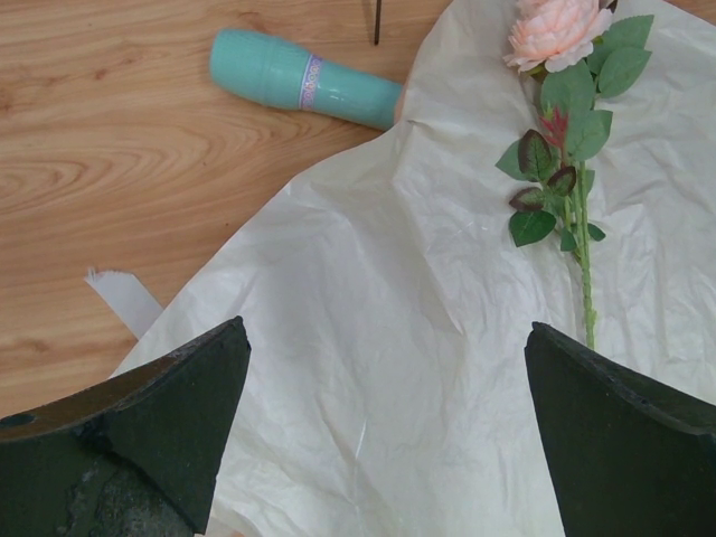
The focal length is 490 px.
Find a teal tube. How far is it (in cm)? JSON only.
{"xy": [265, 67], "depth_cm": 30.8}
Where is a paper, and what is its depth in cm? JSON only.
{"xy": [384, 288], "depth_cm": 30.2}
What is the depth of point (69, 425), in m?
0.069
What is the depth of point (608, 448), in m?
0.094
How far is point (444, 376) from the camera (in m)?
0.334
